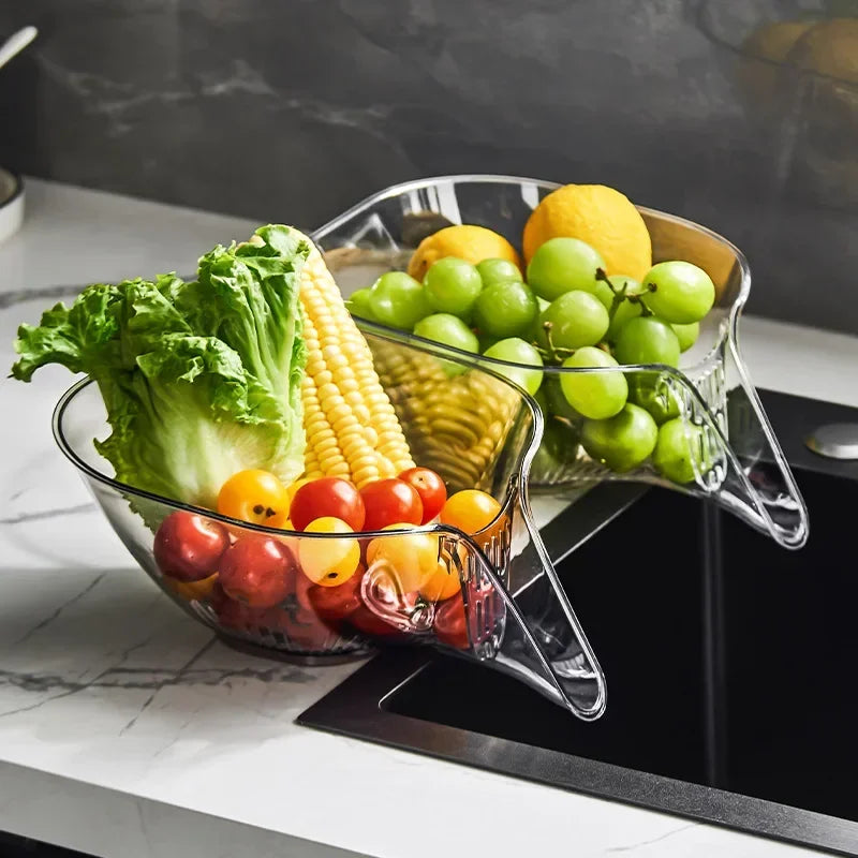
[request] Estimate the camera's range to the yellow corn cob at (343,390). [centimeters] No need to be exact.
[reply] Approx. 109 cm
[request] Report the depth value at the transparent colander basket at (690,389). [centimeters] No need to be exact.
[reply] Approx. 116 cm
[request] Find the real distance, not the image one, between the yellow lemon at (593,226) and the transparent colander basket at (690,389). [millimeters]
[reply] Approx. 133 mm
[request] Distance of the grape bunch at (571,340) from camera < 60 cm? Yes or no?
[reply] No
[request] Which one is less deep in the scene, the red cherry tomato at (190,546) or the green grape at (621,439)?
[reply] The red cherry tomato
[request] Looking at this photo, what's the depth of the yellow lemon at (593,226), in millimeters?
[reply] Approx. 1241 mm
